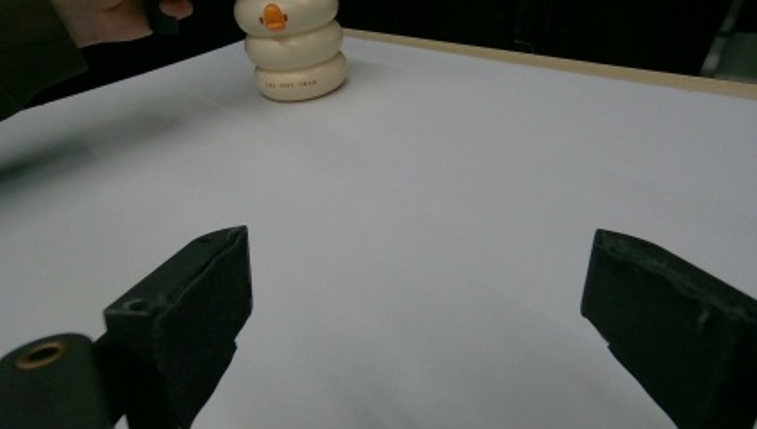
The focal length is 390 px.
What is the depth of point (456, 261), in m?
0.210
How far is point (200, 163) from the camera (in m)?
0.333
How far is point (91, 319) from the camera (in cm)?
21.3
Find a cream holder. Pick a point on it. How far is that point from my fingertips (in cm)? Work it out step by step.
Where the fingertips would meet: pixel (408, 237), depth ≈ 11.2 cm
Cream holder: pixel (293, 42), depth ≈ 37.0 cm
Forward = object depth − fingertip depth = 37.0 − 11.2 = 25.8 cm
Right of the fingertips ≈ -8.9 cm
Down from the fingertips ≈ -17.1 cm
Distance = √(forward² + right² + down²) = √(25.8² + (-8.9)² + (-17.1)²) = 32.2 cm
